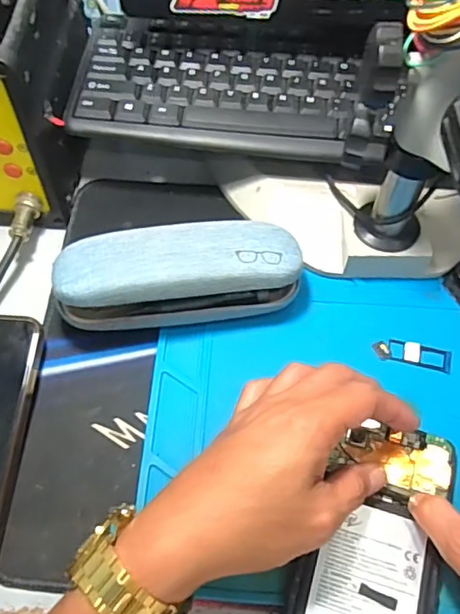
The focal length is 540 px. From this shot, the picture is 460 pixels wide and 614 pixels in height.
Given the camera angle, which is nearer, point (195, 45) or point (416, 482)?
point (416, 482)

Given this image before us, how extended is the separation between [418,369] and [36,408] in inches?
9.64

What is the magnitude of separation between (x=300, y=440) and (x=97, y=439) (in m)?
0.135

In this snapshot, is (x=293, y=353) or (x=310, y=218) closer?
(x=293, y=353)

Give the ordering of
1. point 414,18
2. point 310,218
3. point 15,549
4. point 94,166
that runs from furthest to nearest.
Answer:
point 94,166 → point 310,218 → point 15,549 → point 414,18

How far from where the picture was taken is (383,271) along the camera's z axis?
37.6 centimetres

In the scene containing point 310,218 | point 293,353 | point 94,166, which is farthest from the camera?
point 94,166

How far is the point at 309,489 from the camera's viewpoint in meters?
0.251

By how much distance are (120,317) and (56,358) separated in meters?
0.052

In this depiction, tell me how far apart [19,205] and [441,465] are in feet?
1.052

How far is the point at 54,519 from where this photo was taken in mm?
301

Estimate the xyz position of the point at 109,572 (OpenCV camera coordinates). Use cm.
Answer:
(-5.4, 11.8, 23.3)

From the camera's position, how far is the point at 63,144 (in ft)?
1.283

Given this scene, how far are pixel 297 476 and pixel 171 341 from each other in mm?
142

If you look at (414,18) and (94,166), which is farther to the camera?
(94,166)

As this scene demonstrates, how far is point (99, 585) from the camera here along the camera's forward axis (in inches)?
9.13

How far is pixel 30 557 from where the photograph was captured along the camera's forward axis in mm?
292

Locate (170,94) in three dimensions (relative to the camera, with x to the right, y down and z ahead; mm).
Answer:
(-43, -152, 395)

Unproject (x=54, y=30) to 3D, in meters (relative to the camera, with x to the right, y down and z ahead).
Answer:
(-0.118, -0.185, 0.369)

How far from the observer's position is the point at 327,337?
362 millimetres

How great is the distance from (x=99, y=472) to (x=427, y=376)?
0.214 m

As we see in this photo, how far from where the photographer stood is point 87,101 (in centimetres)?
38.6

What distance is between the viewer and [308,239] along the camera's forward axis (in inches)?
15.34
